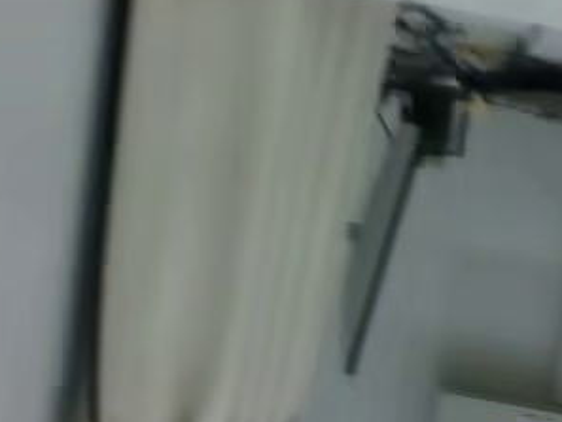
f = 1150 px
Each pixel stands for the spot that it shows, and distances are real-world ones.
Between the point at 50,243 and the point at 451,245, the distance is 97.9in.
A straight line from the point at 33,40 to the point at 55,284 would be 7.0in long.
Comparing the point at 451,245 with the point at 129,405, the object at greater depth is the point at 451,245.
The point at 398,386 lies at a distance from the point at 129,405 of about 95.9in.
